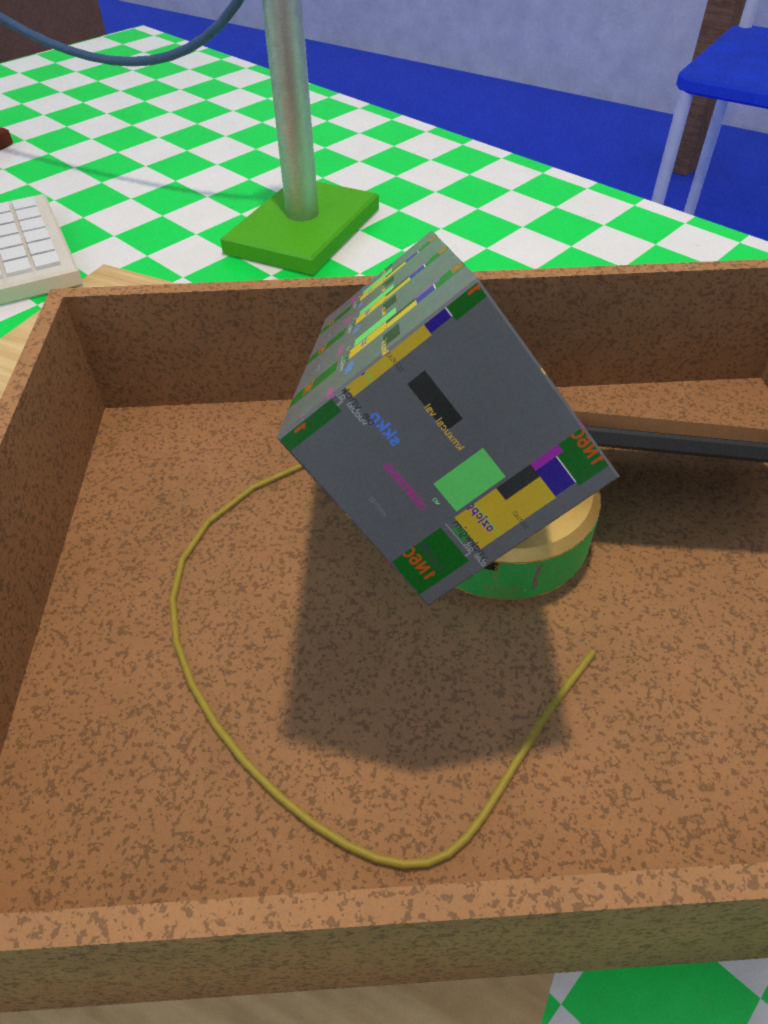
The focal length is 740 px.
Would the spot at (78, 482) be farther from the viewpoint than the box near (437, 423)?
yes
Not the pixel distance, the real one: how far is the spot at (221, 878) from the box near (437, 423)?
17.4 centimetres
Work out how far the spot at (485, 648) is from the camera's viewpoint.
31.5 centimetres
Say which is nearer to the lens: the spot at (221, 878) or the spot at (403, 959).
the spot at (403, 959)
I'm trying to figure out if the spot at (162, 294) or the spot at (676, 891) is closer to the camera. Which?
the spot at (676, 891)
Could you work out the distance between the spot at (162, 294) and the spot at (256, 188)?
29.4 centimetres
What depth does the camera see the spot at (256, 188) at?
62.0 centimetres
